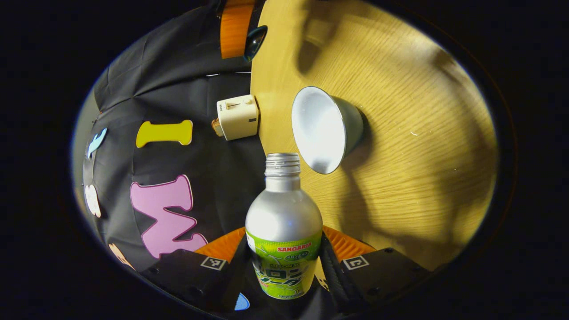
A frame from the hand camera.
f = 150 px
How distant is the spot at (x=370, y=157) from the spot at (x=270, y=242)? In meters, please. roughly 0.121m
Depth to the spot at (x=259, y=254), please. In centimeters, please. roughly 8.6cm
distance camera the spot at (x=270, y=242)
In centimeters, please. roughly 8.1cm
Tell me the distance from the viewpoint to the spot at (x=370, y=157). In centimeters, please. roughly 12.3cm
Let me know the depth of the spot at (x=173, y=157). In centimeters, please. roughly 45.1cm
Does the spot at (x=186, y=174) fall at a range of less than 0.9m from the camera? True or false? true
